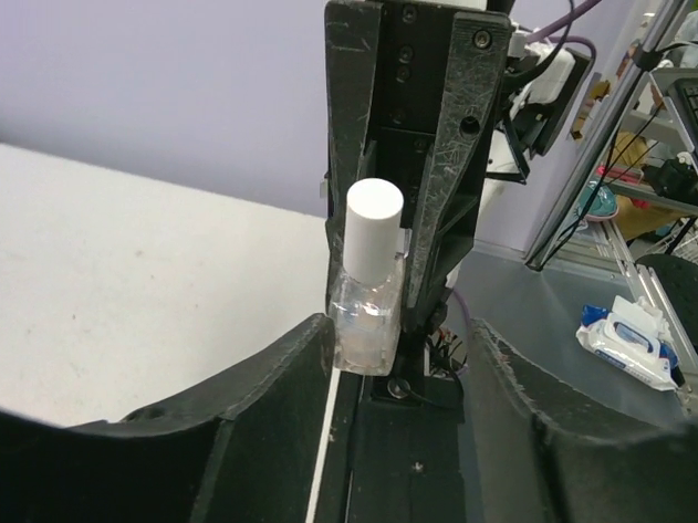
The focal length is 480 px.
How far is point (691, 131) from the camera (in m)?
0.602
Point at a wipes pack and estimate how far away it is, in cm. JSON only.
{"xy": [627, 337], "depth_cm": 77.8}
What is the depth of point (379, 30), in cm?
18.3
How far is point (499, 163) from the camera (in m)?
0.549
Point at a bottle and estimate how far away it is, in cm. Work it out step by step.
Pixel: (366, 304)
Endpoints: (339, 274), (403, 279)
Span in pixels = sqrt((403 - 339)^2 + (279 - 274)^2) = 64 px
Actual span: about 2.0 cm
Depth = focal length * actual span / span in pixels = 480 * 2.0 / 64 = 15.0 cm
